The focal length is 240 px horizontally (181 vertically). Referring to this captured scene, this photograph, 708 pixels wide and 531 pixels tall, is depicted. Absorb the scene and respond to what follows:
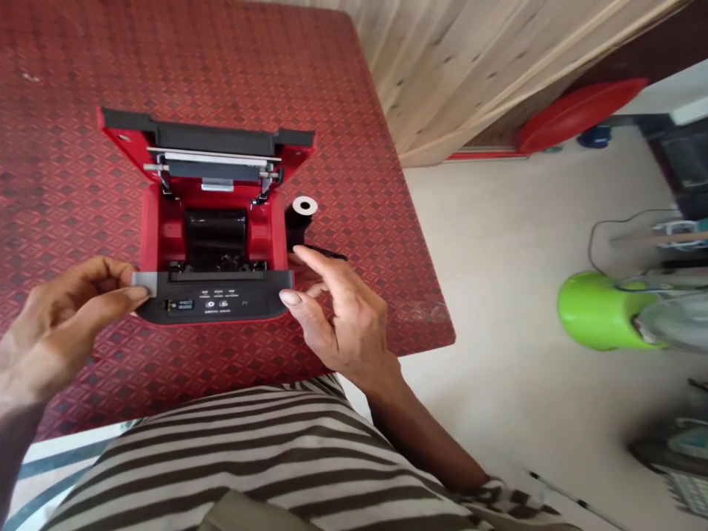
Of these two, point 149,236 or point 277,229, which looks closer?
point 149,236

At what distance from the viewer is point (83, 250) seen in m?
0.17

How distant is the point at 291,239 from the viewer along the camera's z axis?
0.926ft

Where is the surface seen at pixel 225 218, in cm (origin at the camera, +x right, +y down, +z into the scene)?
(-11.8, -6.0, 20.0)

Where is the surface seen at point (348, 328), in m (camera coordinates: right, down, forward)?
(-0.005, 0.061, 0.186)

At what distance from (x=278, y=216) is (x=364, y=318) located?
133mm

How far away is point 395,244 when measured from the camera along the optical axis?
384 mm

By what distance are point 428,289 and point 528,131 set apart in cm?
187.2

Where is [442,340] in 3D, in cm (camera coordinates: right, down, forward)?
(11.3, 13.7, 39.9)

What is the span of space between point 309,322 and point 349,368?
0.216 feet

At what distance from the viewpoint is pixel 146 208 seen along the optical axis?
0.475 ft

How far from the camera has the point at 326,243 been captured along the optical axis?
327 mm

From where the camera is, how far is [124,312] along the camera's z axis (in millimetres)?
105

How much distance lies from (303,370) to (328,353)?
12.8cm

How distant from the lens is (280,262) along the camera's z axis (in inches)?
7.86

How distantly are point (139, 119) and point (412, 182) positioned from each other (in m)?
1.50

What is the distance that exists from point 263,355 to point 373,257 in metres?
0.22

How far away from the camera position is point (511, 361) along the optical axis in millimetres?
1823

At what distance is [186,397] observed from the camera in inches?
8.25
